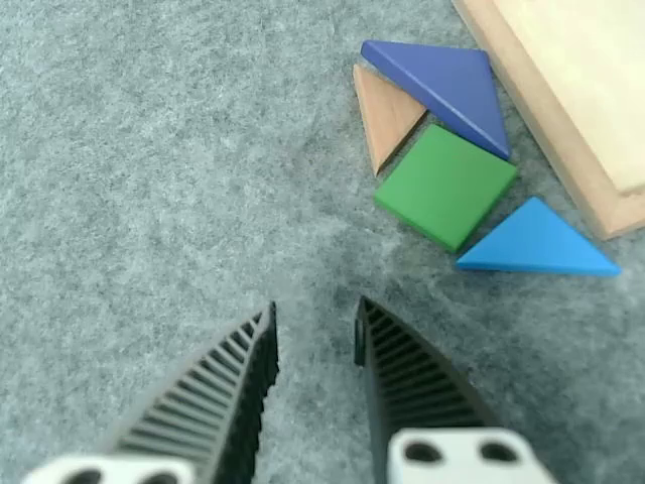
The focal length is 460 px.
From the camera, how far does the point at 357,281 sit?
157 millimetres

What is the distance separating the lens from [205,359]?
103 mm

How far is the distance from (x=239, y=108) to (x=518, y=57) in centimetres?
10.6

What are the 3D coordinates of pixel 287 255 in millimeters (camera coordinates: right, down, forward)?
(-9, 7, 164)

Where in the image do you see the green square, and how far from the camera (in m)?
(445,185), 0.149 m

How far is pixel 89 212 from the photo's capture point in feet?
0.604

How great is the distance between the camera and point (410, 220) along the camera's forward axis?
0.148 metres

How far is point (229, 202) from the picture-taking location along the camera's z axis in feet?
0.571

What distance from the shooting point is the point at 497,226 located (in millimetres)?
148

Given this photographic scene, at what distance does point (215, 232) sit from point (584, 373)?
0.128 m

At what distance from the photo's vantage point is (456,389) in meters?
0.092

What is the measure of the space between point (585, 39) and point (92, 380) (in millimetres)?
209

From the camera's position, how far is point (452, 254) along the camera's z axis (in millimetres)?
149

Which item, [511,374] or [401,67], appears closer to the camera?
[511,374]

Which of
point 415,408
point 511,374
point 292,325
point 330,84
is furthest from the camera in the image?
point 330,84

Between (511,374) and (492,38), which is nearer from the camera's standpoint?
(511,374)

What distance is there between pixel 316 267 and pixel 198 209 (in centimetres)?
5.2

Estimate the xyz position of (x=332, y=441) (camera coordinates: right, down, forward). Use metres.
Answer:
(0.006, 0.066, 0.148)
